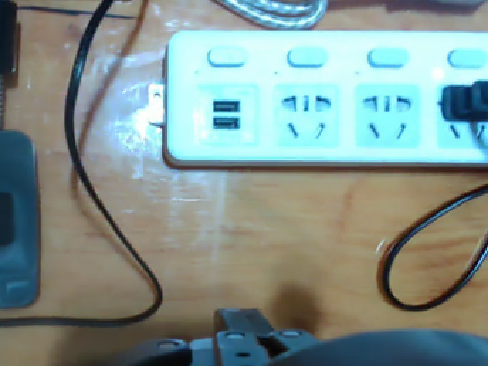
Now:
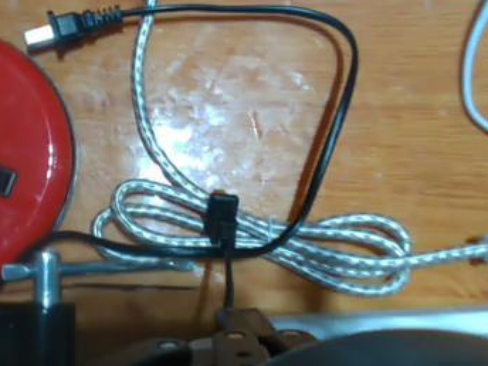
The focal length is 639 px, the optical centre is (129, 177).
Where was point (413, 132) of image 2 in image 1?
out of view
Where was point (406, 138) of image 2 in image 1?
out of view
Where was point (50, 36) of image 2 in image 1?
out of view
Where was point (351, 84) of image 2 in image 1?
out of view
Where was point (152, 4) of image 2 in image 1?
out of view
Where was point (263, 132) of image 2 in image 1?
out of view
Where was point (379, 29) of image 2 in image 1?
out of view
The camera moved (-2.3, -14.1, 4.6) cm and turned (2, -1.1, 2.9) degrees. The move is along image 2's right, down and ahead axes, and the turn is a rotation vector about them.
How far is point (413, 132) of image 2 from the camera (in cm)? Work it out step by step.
In image 1: out of view, so can't triangulate
Estimated depth ≈ 34.9 cm
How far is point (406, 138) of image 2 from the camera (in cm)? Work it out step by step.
In image 1: out of view, so can't triangulate
Estimated depth ≈ 34.9 cm
